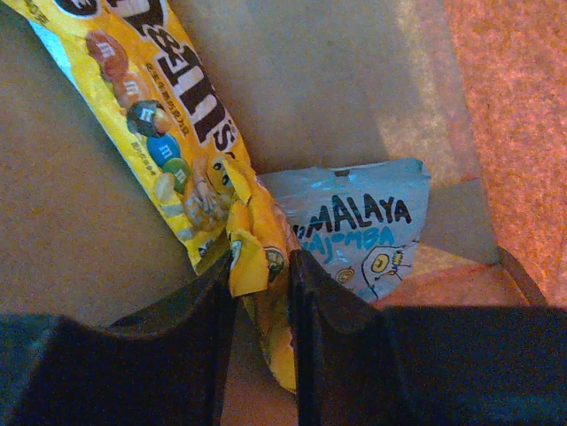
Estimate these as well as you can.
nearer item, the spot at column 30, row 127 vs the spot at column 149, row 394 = spot at column 149, row 394
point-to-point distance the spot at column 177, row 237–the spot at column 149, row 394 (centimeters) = 9.0
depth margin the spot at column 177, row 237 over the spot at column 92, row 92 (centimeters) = 2.7
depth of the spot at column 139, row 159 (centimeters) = 11.8
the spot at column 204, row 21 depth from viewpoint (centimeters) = 14.8
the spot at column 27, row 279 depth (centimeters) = 9.3
